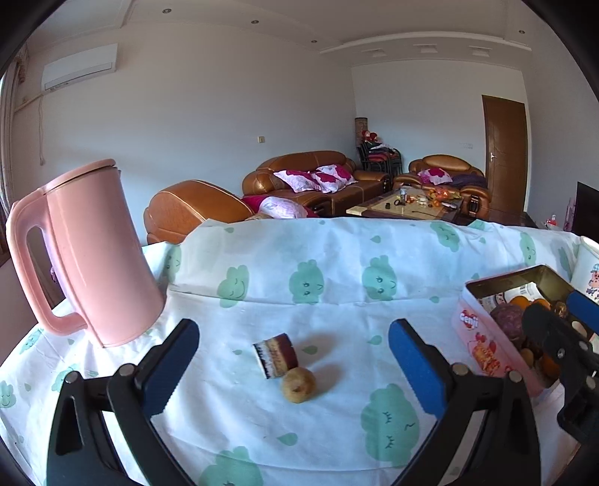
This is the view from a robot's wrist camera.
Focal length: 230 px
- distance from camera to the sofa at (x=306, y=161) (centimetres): 285.7
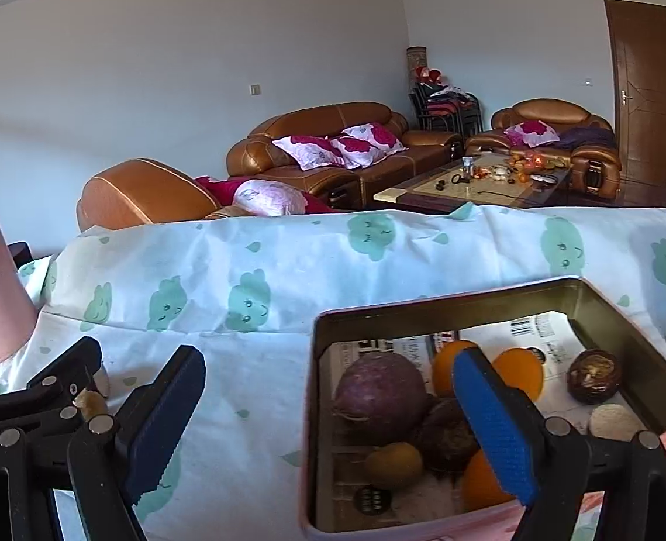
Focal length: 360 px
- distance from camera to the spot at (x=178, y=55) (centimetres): 207.4
